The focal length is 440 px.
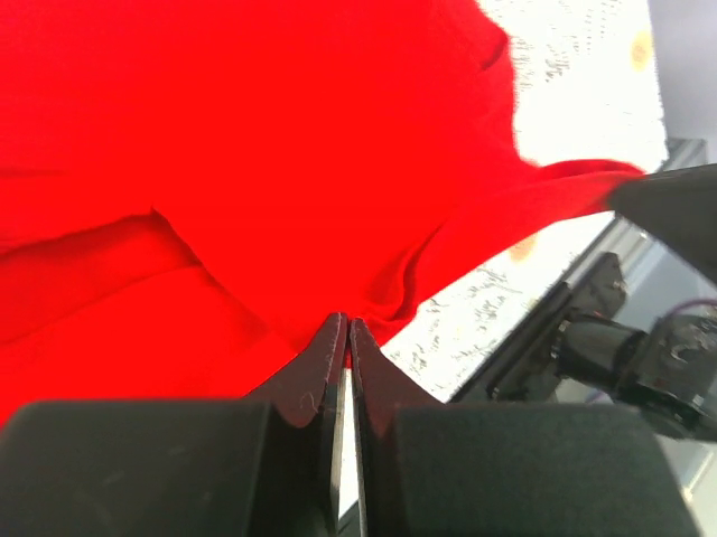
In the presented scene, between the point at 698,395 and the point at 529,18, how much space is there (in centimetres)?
28.7

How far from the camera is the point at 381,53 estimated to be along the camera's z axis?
0.252 meters

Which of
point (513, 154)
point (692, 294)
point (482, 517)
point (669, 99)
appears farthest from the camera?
point (692, 294)

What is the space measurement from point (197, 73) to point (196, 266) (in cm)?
9.2

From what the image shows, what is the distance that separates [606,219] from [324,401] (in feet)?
1.416

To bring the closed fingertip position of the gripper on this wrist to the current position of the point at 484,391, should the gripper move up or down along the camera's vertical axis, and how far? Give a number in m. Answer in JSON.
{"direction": "down", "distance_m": 0.082}

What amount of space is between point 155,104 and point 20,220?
7.4cm

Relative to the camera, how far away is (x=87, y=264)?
0.638ft

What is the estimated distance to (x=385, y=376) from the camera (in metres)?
0.091

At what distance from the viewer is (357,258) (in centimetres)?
25.3

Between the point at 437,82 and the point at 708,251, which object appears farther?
the point at 437,82

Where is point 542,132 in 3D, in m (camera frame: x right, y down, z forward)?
(0.154, -0.111, 0.347)

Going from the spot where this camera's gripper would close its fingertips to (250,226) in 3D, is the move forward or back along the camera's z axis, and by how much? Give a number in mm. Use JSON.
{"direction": "forward", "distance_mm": 77}

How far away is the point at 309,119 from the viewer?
0.771 ft

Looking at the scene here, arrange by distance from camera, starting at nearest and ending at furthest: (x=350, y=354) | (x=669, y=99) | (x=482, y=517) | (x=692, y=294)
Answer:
(x=482, y=517)
(x=350, y=354)
(x=669, y=99)
(x=692, y=294)

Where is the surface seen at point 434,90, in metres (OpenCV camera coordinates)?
(0.053, -0.114, 0.273)

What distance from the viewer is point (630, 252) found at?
45.2cm

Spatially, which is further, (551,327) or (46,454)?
(551,327)

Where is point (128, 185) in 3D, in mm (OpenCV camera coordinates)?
(-100, -39, 196)

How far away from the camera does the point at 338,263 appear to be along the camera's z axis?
248 mm

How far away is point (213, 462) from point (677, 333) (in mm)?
388

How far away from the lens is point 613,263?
43.2 cm

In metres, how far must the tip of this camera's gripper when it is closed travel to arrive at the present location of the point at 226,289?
0.095

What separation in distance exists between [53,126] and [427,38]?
20.9cm

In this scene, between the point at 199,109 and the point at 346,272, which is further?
the point at 346,272

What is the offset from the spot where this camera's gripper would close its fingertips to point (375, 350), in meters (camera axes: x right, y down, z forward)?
(0.008, 0.001, -0.041)

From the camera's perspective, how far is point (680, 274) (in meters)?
0.522
